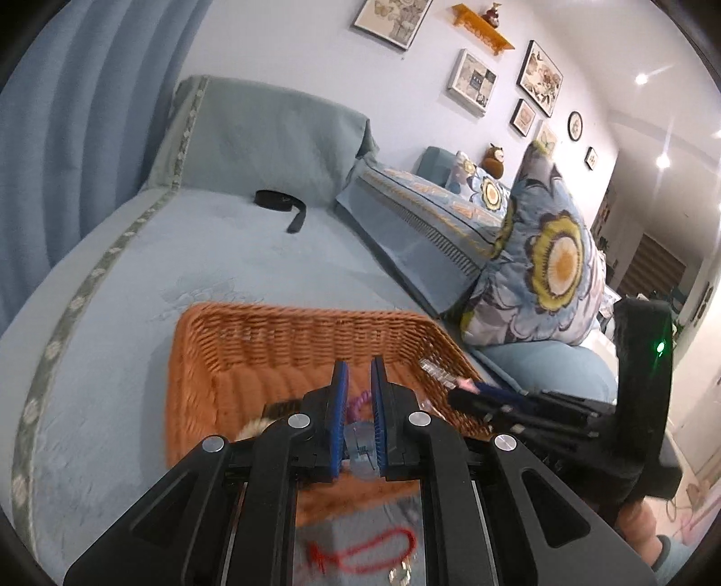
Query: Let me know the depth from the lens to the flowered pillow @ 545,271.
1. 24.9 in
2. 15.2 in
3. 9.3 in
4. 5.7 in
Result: 2
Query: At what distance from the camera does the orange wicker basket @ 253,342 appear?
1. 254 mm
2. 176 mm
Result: 1
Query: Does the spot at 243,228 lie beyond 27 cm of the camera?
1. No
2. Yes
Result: 2
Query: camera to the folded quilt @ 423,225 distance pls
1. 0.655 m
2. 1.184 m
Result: 1
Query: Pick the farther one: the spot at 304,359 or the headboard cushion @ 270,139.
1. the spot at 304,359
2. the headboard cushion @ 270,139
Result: 2
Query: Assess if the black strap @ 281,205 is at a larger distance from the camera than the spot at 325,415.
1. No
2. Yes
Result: 2
